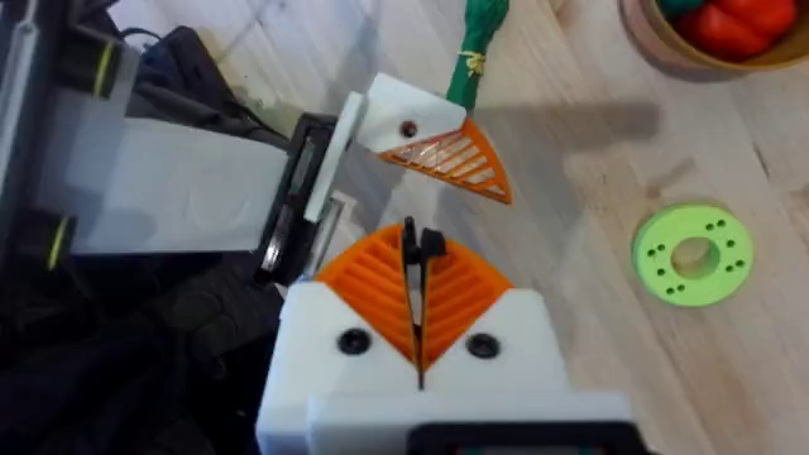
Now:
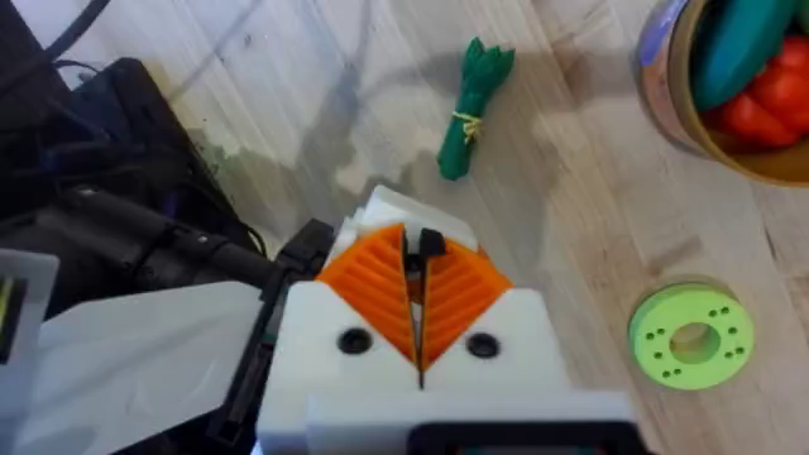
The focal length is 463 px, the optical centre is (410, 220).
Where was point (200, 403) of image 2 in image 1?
[243, 232]
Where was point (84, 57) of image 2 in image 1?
[147, 25]
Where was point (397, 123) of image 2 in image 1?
[410, 68]
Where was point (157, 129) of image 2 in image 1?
[206, 86]
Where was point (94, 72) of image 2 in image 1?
[157, 39]
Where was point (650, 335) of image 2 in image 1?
[651, 252]
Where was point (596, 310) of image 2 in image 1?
[599, 234]
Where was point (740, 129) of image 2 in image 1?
[711, 38]
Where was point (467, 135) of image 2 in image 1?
[470, 69]
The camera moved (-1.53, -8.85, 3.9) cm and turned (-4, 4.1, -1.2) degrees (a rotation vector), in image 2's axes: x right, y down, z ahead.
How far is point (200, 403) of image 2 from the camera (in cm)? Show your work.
Match in image 1: (243, 232)
Lens distortion: small
Without the rotation = (243, 232) rotated by (4, -4.1, 1.2) degrees = (204, 196)
Parallax in y = 196 − 403 = -207 px
Pixels from centre = 196 − 220 = -24 px
Depth = (focal length × move down − pixels from centre × move ahead) / parallax = (463 × (-8.85) − (-24) × 3.9) / (-207) = (-4097.55 − (-93.6)) / (-207) = -4003.95 / (-207) = 19.3 cm
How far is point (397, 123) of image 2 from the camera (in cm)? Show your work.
Match in image 1: (410, 68)
Lens distortion: small
Without the rotation = (410, 68) rotated by (4, -4.1, 1.2) degrees = (380, 31)
Parallax in y = 31 − 123 = -92 px
Pixels from centre = 31 − 220 = -189 px
Depth = (focal length × move down − pixels from centre × move ahead) / parallax = (463 × (-8.85) − (-189) × 3.9) / (-92) = (-4097.55 − (-737.1)) / (-92) = -3360.45 / (-92) = 36.5 cm
